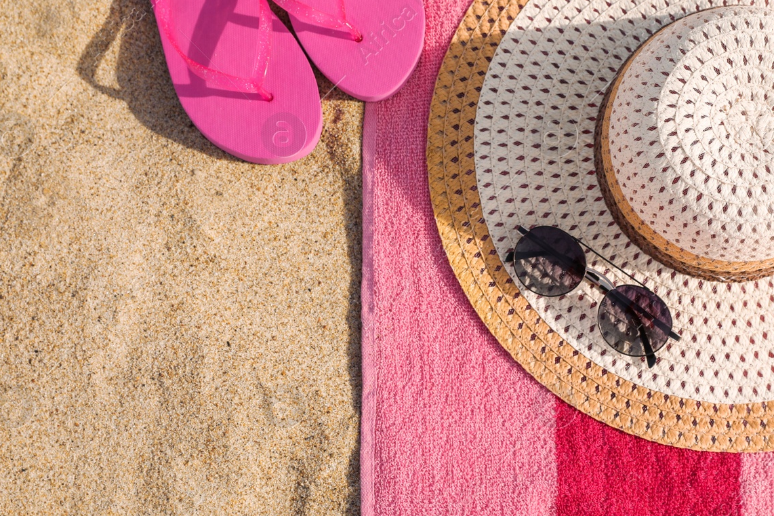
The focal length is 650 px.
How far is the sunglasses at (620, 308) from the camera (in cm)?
77.7
